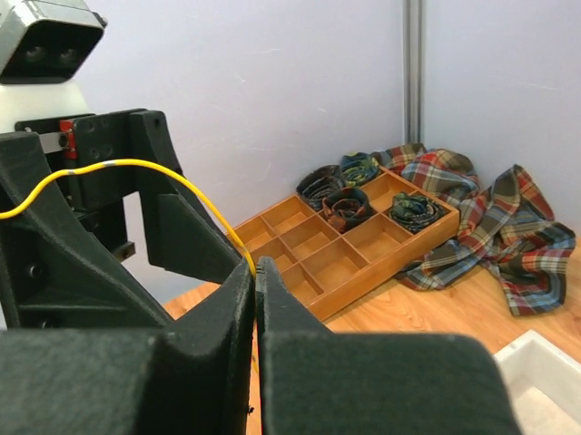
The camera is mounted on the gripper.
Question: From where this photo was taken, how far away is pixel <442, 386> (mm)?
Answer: 31 mm

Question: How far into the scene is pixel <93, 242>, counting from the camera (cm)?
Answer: 16.7 cm

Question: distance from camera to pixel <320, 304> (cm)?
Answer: 58.6 cm

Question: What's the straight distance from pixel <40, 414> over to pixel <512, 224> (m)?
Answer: 0.741 m

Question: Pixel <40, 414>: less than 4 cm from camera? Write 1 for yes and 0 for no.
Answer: 1

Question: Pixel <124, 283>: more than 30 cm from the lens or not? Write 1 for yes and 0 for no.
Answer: 0

